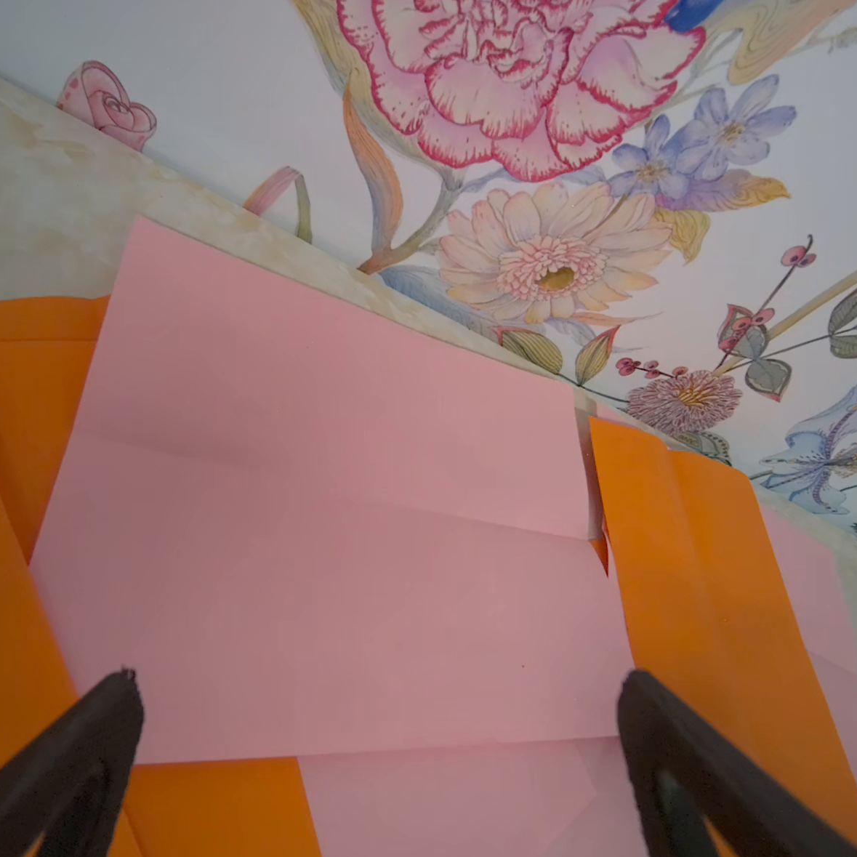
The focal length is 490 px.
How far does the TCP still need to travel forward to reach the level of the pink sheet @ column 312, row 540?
~115 millimeters
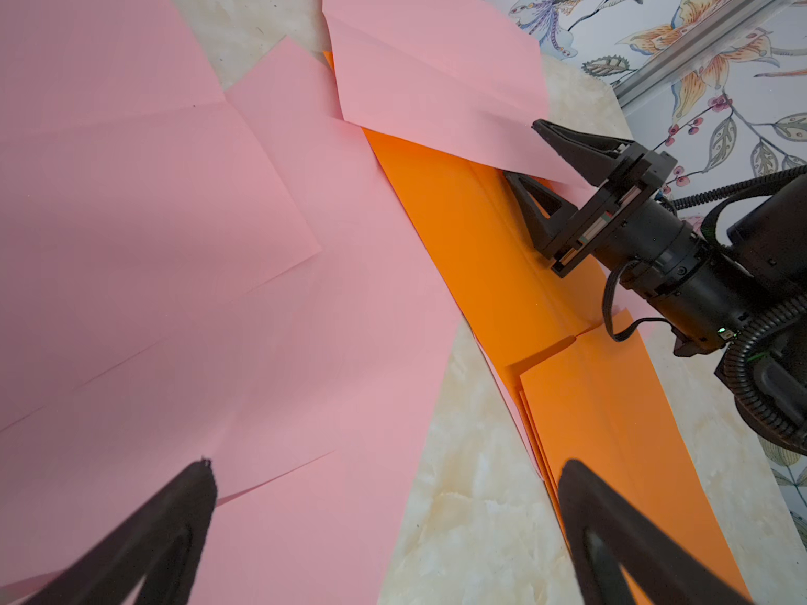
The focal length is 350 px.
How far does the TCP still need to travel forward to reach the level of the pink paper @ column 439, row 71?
~324 millimeters
